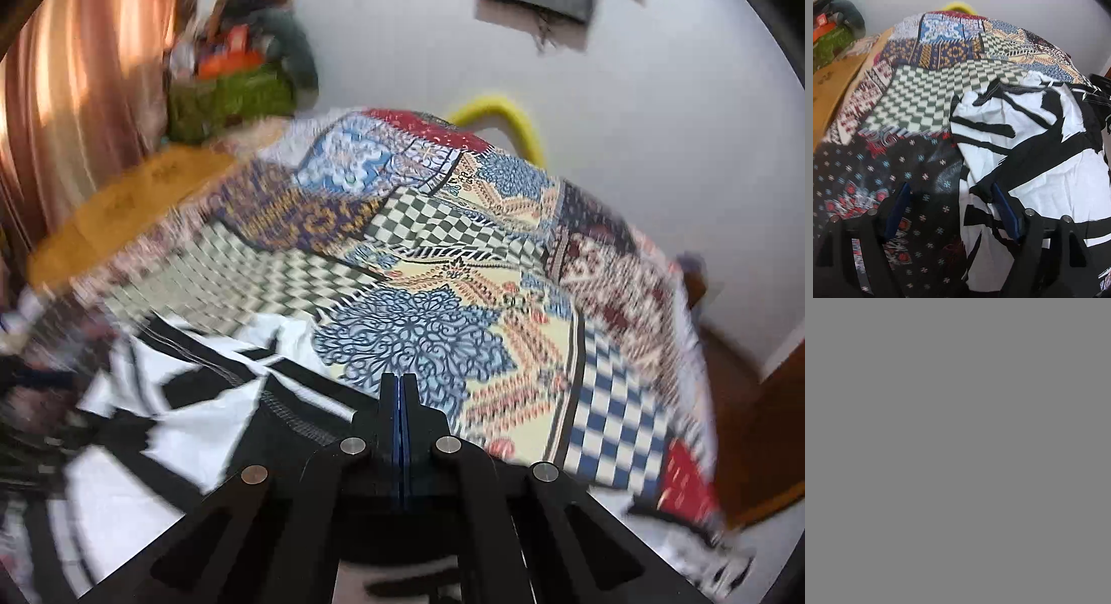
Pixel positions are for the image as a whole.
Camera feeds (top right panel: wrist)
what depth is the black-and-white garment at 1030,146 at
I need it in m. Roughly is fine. 0.12
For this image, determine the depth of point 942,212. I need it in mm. 113
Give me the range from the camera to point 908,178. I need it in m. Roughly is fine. 0.13
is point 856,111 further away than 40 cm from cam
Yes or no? No.
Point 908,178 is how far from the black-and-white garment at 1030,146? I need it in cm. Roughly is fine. 12
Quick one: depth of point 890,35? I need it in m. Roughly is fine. 0.30
